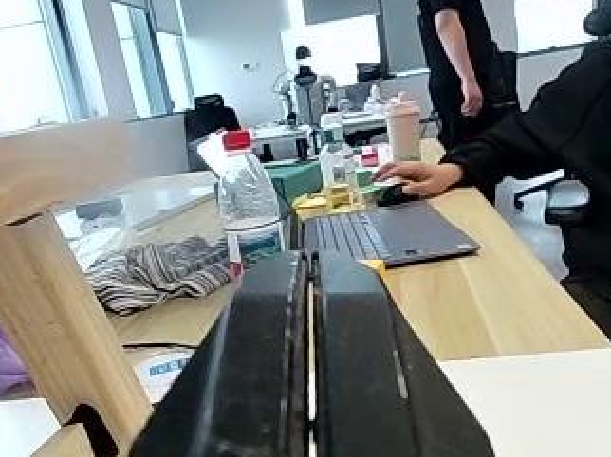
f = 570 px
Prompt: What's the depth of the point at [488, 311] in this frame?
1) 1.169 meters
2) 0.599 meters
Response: 2

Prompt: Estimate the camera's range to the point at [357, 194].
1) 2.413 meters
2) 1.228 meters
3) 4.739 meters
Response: 2

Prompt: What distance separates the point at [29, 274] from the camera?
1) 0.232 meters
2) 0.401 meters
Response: 1

